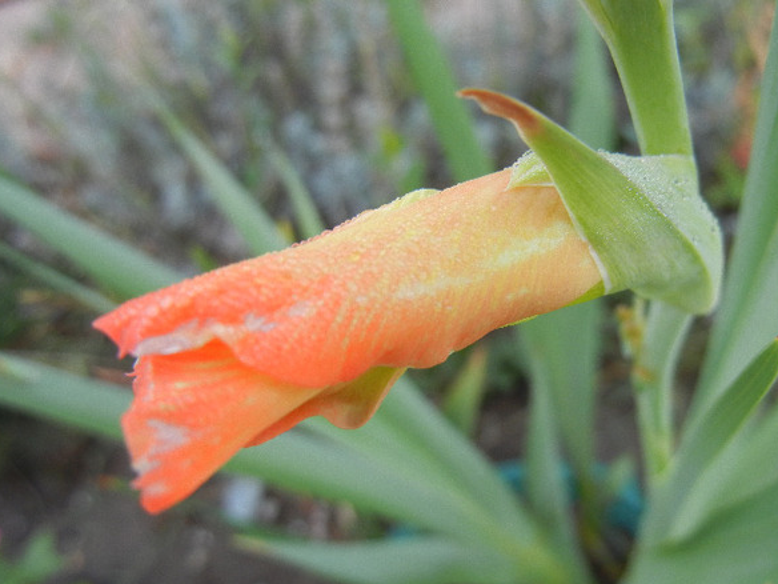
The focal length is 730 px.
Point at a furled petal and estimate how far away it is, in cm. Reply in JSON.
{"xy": [335, 323], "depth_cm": 8.0}
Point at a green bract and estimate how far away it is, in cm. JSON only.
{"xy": [625, 210], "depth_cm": 8.8}
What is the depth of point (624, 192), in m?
0.088
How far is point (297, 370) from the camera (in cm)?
7.9
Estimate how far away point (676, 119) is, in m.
0.098
